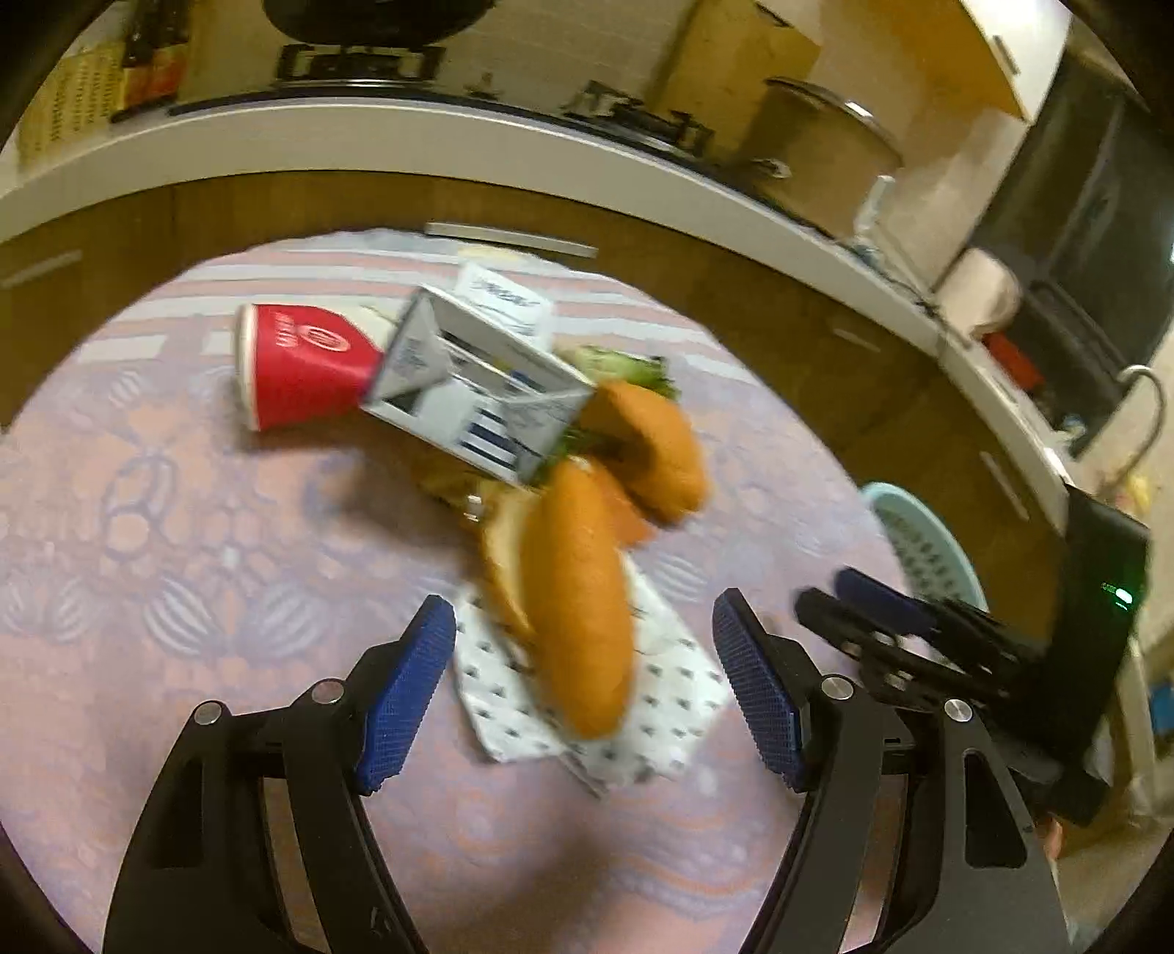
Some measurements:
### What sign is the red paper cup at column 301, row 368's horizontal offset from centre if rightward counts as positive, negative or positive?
negative

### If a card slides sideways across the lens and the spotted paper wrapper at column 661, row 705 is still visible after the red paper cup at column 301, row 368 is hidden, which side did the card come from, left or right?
left

